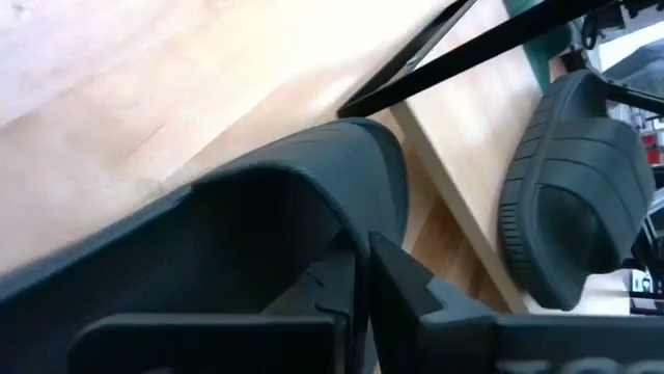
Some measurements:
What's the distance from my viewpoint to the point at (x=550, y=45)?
39.0 centimetres
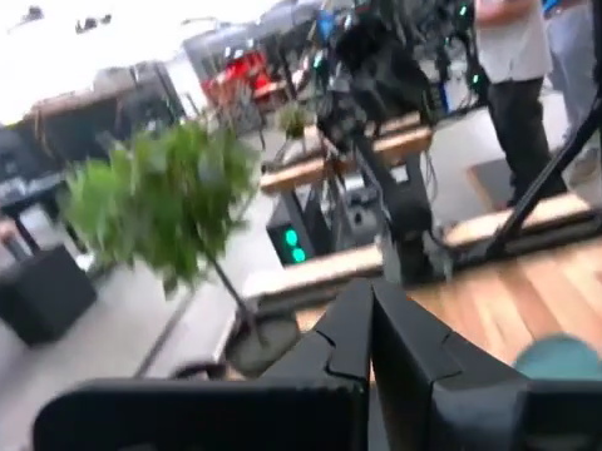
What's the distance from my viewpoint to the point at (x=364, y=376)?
6.0 centimetres
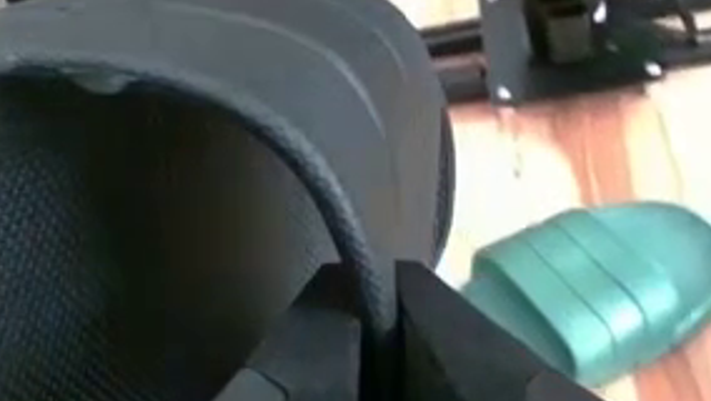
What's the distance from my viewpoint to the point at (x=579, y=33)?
59.9 centimetres
